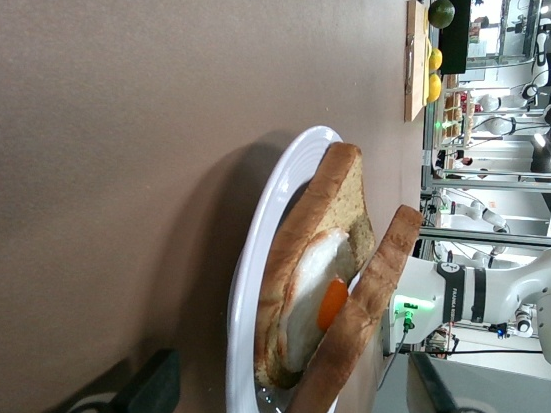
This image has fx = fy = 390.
best vertical move in the frame to get away from the fried egg: down
Side of the fried egg the gripper is on (as seen in the image): left
